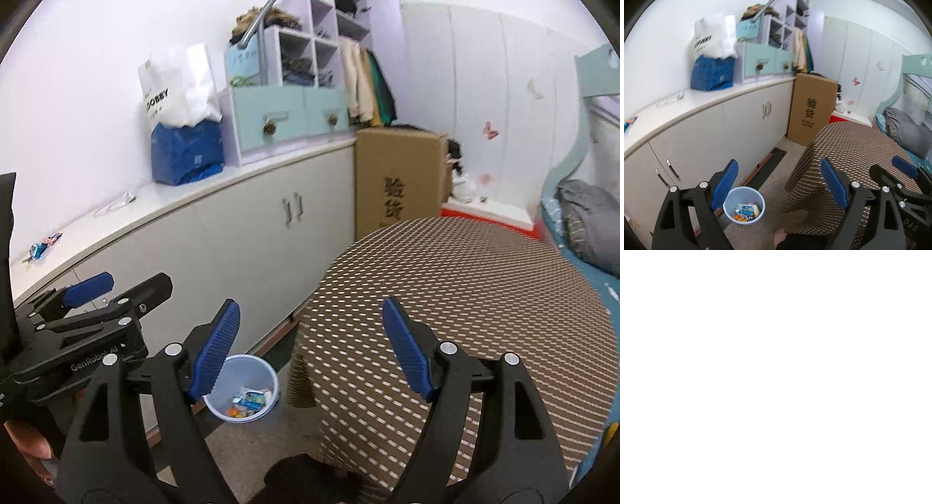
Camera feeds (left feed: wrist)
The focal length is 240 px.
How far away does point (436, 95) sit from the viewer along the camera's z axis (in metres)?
1.287

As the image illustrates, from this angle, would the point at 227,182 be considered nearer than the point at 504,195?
Yes

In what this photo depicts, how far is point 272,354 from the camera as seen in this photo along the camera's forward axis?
993 mm

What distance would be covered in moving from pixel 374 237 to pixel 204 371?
41.0cm

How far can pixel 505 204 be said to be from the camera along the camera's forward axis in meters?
1.281

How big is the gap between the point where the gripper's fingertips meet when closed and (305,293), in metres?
1.069

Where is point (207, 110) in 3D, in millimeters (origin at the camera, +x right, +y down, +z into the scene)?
(-329, -410, 627)

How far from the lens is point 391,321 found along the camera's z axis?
0.102m

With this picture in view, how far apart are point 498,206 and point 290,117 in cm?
142.5

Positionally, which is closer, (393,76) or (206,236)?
(206,236)

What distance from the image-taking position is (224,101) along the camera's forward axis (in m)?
0.702

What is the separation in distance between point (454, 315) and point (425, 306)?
4.3 centimetres

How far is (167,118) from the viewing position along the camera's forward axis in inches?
23.91

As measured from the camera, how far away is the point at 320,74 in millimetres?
1063

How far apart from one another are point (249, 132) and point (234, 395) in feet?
3.206

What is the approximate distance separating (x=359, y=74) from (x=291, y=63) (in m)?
0.469

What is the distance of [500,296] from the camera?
0.264m

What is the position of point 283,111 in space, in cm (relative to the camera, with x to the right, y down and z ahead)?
(-11.3, -51.9, 87.0)

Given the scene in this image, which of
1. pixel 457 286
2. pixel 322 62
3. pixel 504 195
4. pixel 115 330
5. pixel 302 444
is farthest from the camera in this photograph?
pixel 504 195

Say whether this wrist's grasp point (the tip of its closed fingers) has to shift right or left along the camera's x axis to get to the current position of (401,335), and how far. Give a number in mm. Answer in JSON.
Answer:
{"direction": "right", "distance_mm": 36}

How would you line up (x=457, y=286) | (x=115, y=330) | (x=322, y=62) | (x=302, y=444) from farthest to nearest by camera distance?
1. (x=322, y=62)
2. (x=302, y=444)
3. (x=457, y=286)
4. (x=115, y=330)

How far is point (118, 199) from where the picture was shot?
68.7cm

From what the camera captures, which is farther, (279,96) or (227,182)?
(279,96)

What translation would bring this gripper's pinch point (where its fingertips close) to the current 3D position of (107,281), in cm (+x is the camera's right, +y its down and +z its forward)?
(-19.4, 0.3, 3.3)

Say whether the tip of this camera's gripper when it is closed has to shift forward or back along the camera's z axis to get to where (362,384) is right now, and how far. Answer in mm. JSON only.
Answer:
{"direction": "forward", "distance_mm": 69}

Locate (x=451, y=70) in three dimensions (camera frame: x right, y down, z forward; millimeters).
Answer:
(955, -1160, 1123)

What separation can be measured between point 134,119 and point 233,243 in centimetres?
69.2
